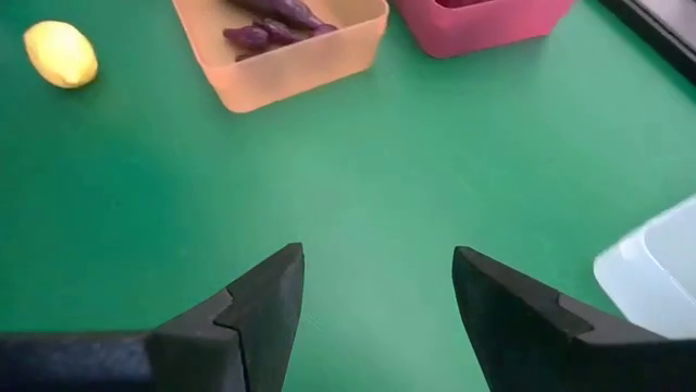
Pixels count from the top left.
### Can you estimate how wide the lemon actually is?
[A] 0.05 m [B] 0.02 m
[A]

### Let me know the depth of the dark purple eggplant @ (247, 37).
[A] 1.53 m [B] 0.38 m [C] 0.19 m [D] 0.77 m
[B]

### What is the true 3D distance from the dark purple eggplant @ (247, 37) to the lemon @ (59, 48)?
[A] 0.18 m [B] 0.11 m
[A]

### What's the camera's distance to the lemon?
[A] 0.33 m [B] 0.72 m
[A]

